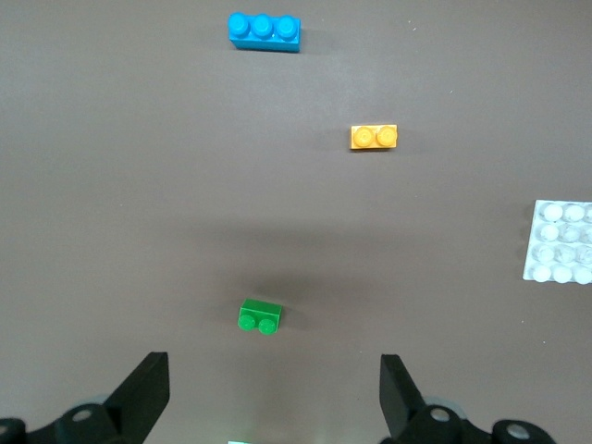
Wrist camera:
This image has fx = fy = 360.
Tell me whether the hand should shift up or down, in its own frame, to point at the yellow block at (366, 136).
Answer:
up
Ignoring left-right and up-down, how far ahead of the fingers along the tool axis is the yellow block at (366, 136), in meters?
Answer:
about 0.336 m
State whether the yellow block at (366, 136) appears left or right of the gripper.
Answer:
right
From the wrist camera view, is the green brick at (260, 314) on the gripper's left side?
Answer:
yes
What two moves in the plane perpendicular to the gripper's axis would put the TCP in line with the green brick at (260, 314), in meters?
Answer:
left by 0.050 m / down by 0.110 m
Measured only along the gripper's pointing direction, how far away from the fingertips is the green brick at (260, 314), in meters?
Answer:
about 0.385 m
